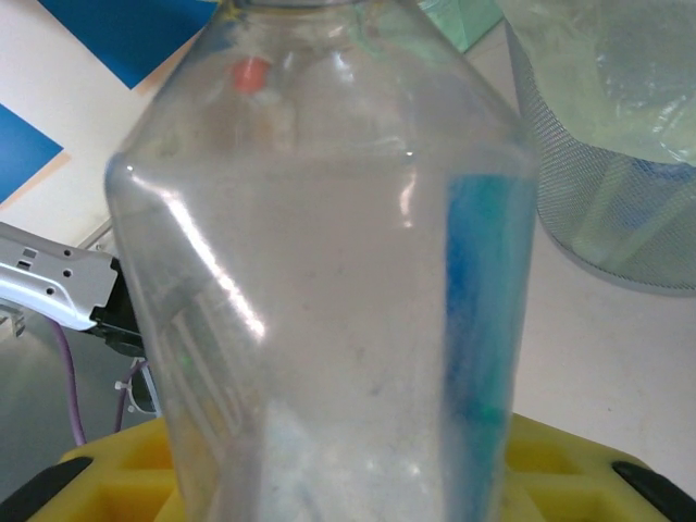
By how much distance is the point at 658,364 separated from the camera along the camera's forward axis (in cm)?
32.1

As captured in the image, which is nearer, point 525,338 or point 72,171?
point 525,338

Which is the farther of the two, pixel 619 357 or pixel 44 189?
pixel 44 189

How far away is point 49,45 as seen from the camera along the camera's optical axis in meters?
0.500

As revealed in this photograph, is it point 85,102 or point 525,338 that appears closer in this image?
point 525,338

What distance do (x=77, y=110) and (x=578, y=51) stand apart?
0.612 m

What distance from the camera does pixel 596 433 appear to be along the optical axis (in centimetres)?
31.8

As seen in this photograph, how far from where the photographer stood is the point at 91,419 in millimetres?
533

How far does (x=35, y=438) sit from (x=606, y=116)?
0.661m

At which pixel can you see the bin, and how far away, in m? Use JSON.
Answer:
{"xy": [609, 207], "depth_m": 0.270}

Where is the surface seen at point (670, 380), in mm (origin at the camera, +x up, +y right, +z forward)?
(-88, 241, 314)

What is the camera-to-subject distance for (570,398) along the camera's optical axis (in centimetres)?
33.4

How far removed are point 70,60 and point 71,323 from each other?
355 mm

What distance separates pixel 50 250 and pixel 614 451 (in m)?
0.407

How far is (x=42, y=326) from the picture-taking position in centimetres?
61.9

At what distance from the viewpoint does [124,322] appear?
376 millimetres

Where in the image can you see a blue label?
(479, 294)

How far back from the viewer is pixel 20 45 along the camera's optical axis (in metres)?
0.485

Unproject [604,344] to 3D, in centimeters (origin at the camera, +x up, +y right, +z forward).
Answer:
(-6.7, 20.8, 34.1)
